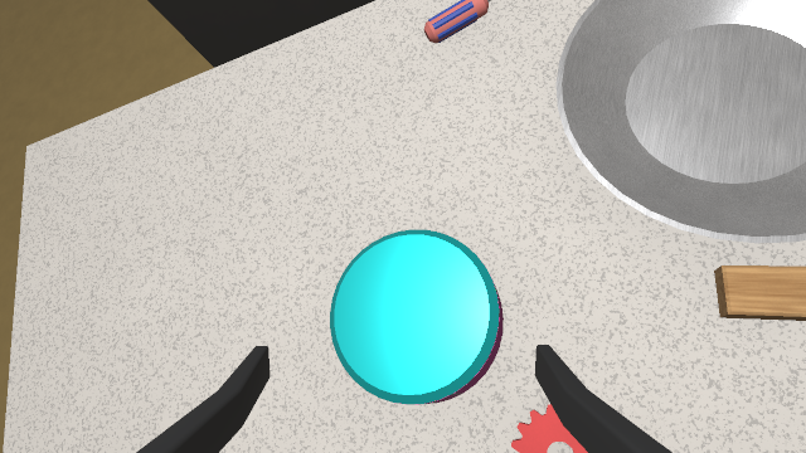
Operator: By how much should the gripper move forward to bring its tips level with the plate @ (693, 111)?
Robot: 122 millimetres
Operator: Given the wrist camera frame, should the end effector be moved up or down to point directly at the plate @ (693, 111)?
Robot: up
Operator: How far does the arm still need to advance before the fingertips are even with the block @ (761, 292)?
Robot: 63 millimetres
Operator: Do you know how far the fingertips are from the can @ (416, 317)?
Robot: 78 millimetres
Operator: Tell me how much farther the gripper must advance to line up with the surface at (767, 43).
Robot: 130 millimetres
